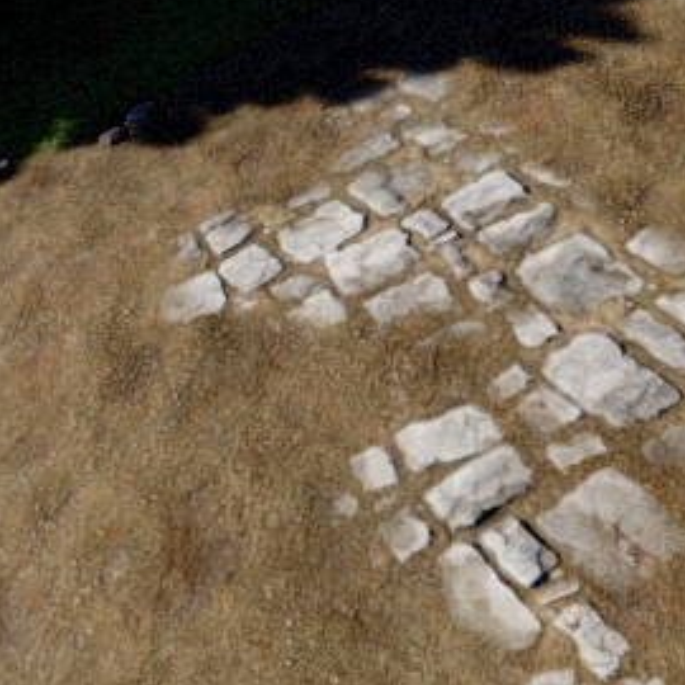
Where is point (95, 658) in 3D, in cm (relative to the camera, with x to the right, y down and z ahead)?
(-88, 107, 292)

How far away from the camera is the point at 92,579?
10.2 ft

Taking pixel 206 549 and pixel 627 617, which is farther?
pixel 206 549

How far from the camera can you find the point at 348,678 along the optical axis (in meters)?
2.72

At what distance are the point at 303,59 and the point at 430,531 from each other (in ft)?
10.7

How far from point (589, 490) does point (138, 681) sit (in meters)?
1.61

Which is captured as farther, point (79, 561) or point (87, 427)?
point (87, 427)

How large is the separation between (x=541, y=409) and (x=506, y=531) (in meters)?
0.49

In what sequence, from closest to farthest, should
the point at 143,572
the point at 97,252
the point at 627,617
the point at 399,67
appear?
the point at 627,617 < the point at 143,572 < the point at 97,252 < the point at 399,67

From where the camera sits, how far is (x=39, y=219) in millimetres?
4493

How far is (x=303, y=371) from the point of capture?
3.51 meters

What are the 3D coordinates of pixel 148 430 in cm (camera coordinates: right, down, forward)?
(-84, 36, 347)

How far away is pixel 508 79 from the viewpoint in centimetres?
447

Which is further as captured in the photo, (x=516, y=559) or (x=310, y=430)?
(x=310, y=430)

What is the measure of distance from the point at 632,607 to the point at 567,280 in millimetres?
1310

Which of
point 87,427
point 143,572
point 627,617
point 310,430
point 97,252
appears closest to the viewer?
point 627,617

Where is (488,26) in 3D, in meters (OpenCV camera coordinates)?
(0.84, -1.88, 4.81)

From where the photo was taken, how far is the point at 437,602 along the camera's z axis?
2.84 metres

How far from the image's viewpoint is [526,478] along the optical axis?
10.0 ft

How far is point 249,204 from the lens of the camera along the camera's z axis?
422 cm

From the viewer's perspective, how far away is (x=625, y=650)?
2680 mm

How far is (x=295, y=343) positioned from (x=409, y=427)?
64 cm

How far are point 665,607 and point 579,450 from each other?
1.77 ft
